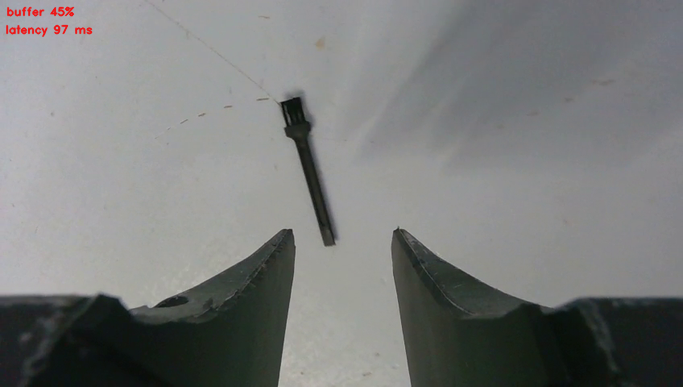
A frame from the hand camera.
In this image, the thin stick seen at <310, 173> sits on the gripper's left.
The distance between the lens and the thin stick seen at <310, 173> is 18cm.
